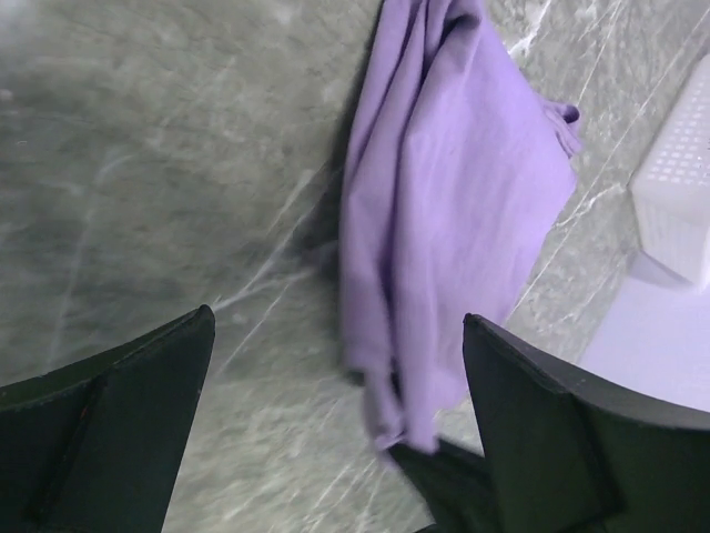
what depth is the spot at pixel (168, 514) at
Close to 8.8 inches.
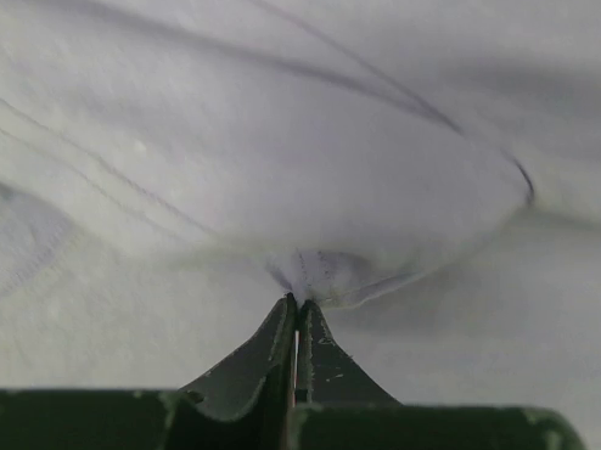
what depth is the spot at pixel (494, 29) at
Close to 5.8 inches.
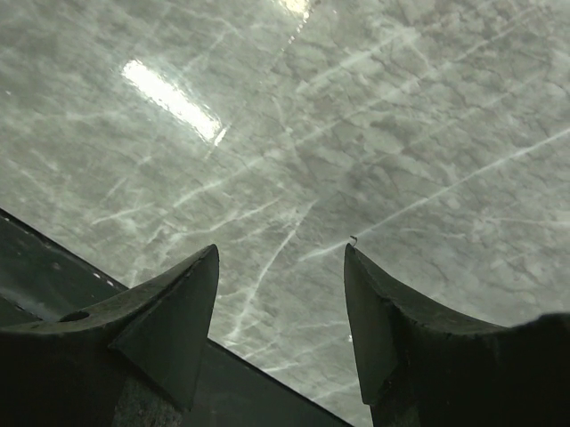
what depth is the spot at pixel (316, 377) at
Close to 11.8 inches.
